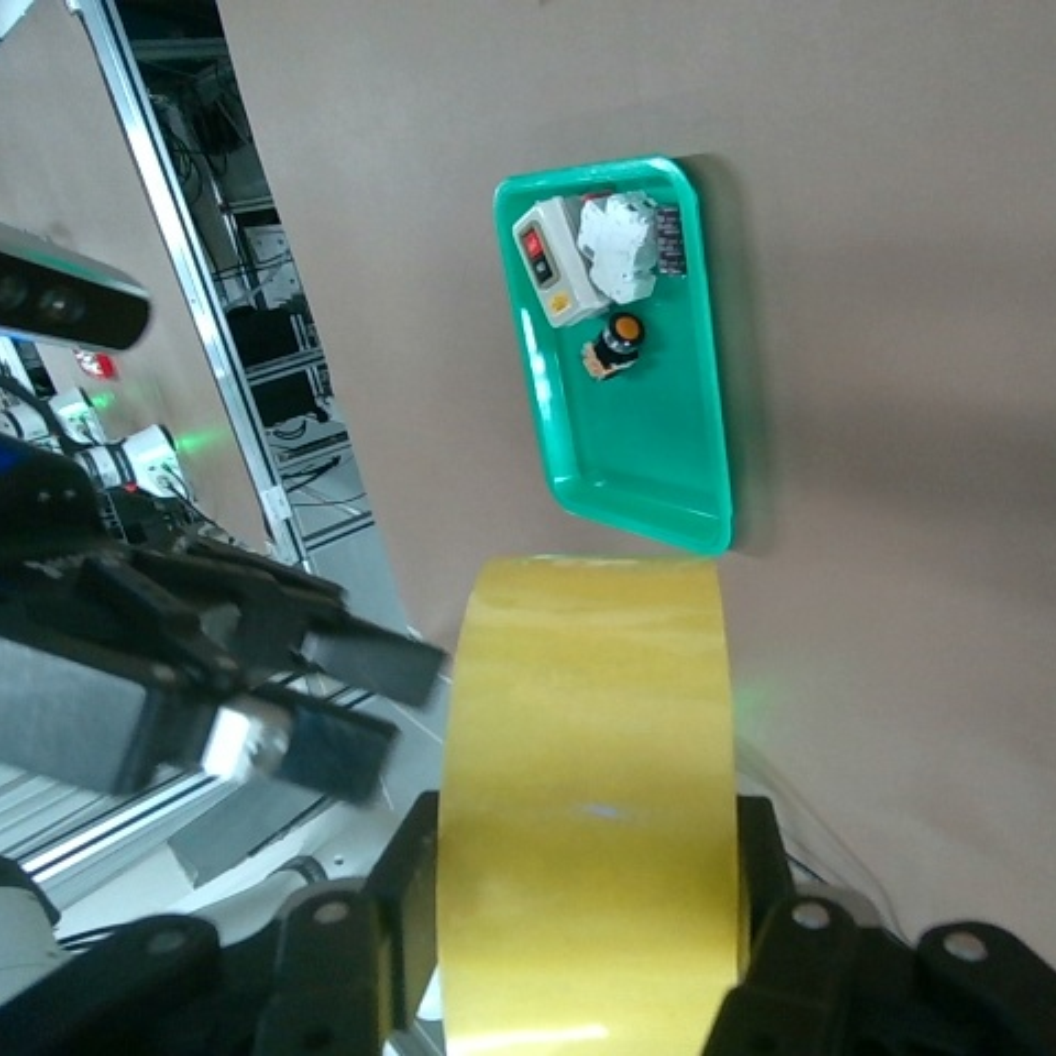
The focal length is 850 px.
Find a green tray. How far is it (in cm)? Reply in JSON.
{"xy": [630, 441], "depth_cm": 83.5}
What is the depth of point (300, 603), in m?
0.28
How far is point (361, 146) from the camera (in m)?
1.00
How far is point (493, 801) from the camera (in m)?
0.14
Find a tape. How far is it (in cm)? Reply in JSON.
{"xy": [586, 845], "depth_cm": 14.2}
